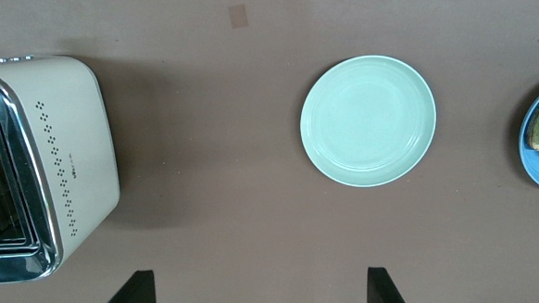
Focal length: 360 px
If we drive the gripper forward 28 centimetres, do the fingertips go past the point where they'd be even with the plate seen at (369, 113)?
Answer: No
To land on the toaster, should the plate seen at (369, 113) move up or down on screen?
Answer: down
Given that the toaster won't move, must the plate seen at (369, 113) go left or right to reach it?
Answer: left
